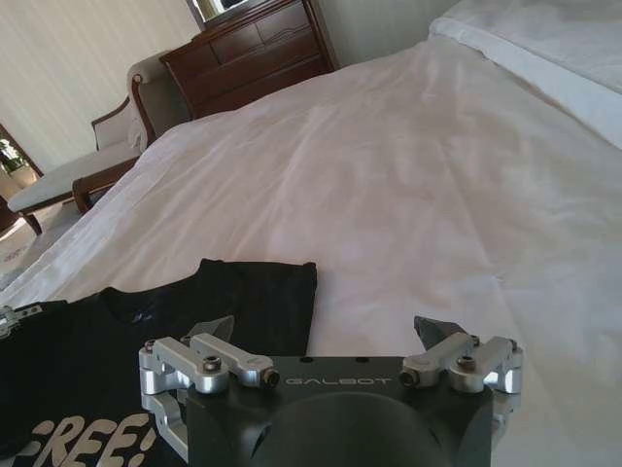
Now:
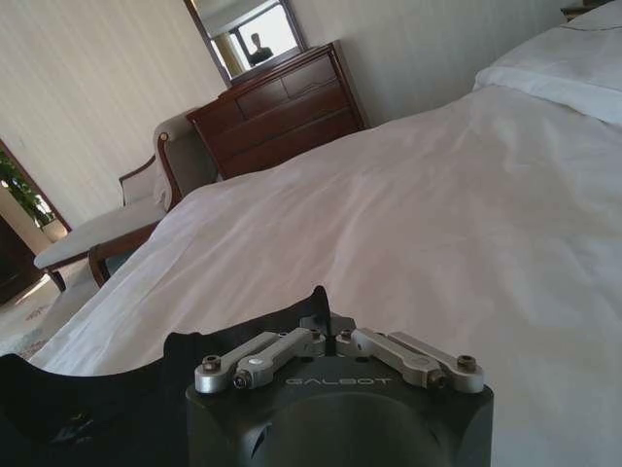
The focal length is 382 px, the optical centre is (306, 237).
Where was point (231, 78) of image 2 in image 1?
[205, 20]
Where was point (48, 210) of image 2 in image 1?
[14, 156]
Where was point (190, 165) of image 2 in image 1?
[164, 109]
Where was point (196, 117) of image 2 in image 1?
[170, 59]
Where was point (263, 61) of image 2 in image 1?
[238, 4]
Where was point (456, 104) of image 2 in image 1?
[407, 51]
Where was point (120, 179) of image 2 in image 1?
[93, 123]
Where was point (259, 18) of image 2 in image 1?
out of view
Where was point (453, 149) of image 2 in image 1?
[391, 85]
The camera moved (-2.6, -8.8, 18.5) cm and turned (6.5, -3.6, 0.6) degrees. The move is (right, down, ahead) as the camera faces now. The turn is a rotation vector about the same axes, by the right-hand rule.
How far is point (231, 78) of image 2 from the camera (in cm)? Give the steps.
In image 1: (205, 20)
Lens distortion: small
With the camera's turn undone = (205, 20) rotated by (-6.5, 3.6, -0.6) degrees = (233, 77)
Parallax in x = 233 − 231 = 2 px, too small to triangulate
Depth ≈ 300.2 cm
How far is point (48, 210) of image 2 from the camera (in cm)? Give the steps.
In image 1: (14, 156)
Lens distortion: small
With the camera's turn undone = (14, 156) rotated by (-6.5, 3.6, -0.6) degrees = (54, 206)
Parallax in x = 54 − 48 = 6 px, too small to triangulate
Depth ≈ 470.5 cm
